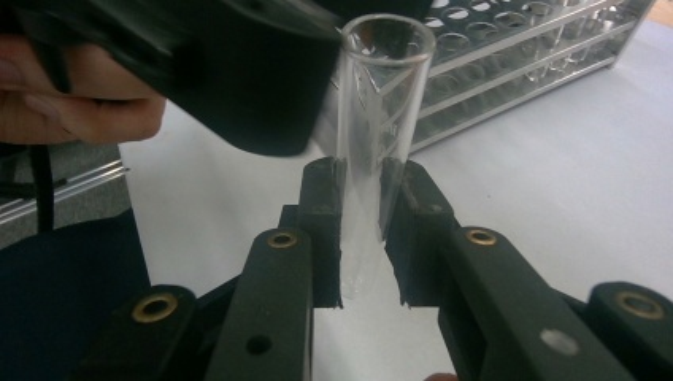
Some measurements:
Is the spot at pixel (172, 248) or the spot at pixel (73, 202) the nearer one?
=> The spot at pixel (172, 248).
The spot at pixel (73, 202) from the spot at pixel (32, 319), distance? Use cm.
=> 110.5 centimeters.
Camera-to-spot at pixel (146, 223) range? Use cm.
=> 23.4 centimeters.
Now find how far the spot at pixel (172, 248) is from the spot at pixel (146, 223). Use cm.
=> 3.1 centimeters.
The spot at pixel (32, 319) — depth? Use cm.
=> 24.0 centimeters.
the depth at the spot at pixel (446, 142)? Use cm.
=> 25.8 centimeters.
